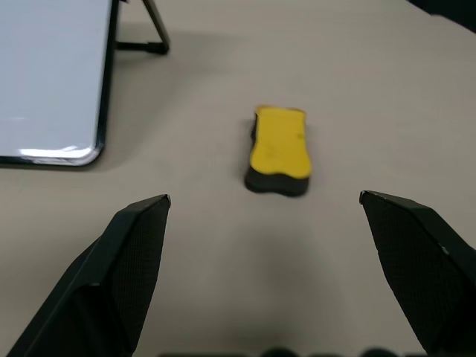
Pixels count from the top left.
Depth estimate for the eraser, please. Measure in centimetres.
17.9 centimetres
